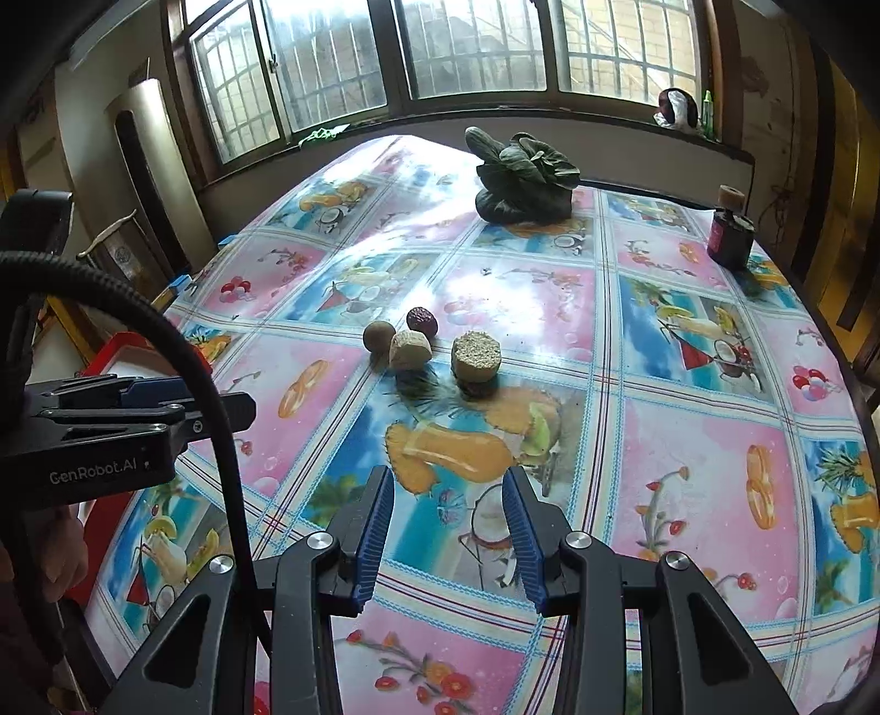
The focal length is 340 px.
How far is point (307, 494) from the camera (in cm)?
17.0
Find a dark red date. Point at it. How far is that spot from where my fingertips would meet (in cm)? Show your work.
Where the fingertips would meet: pixel (445, 484), depth ≈ 12.9 cm
Dark red date: pixel (421, 320), depth ≈ 22.8 cm
Ahead = object depth - fingertip depth = 22.8 - 12.9 = 9.9 cm
Right of the fingertips ≈ -1.6 cm
Down from the fingertips ≈ -8.4 cm
Straight-line distance = √(ahead² + right² + down²) = √(9.9² + (-1.6)² + (-8.4)²) = 13.1 cm
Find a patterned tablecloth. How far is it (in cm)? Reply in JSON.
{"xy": [688, 429], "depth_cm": 16.0}
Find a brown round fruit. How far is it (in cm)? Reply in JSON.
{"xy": [378, 335], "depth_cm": 22.3}
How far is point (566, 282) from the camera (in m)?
0.267
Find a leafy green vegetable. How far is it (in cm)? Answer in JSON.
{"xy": [523, 179], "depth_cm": 33.7}
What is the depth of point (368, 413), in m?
0.203
